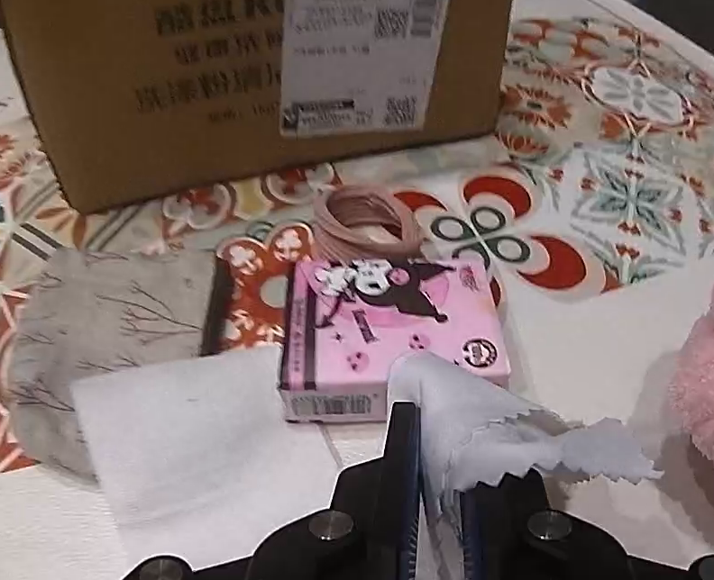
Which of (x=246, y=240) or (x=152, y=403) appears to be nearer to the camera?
(x=152, y=403)

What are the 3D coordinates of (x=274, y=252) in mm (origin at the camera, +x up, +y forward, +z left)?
(16, 237, 36)

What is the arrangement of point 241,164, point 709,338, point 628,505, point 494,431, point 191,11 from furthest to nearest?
point 241,164, point 191,11, point 628,505, point 709,338, point 494,431

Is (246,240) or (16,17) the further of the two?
(246,240)

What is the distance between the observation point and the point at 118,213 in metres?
0.261

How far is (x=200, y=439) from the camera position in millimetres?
166

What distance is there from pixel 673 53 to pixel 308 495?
1.495 ft

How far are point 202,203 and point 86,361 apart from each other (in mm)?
103

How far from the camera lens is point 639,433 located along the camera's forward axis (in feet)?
0.566

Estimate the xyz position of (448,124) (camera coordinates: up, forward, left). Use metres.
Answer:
(0.086, 0.278, -0.046)

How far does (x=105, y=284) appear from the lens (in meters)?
0.205

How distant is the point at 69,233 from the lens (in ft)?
0.832

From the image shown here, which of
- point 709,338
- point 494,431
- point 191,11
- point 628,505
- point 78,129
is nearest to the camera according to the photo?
point 494,431

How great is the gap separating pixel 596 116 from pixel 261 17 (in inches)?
8.48

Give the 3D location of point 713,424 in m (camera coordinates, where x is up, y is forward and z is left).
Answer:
(-0.039, 0.127, -0.097)

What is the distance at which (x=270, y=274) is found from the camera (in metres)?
0.230

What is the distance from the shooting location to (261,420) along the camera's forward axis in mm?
179

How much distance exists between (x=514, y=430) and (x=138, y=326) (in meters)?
0.153

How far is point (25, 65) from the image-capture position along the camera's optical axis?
0.191m

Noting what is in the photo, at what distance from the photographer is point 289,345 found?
0.558 feet

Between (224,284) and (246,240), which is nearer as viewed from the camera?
(224,284)

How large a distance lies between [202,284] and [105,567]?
11.3 centimetres

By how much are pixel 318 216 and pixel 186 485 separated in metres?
0.114
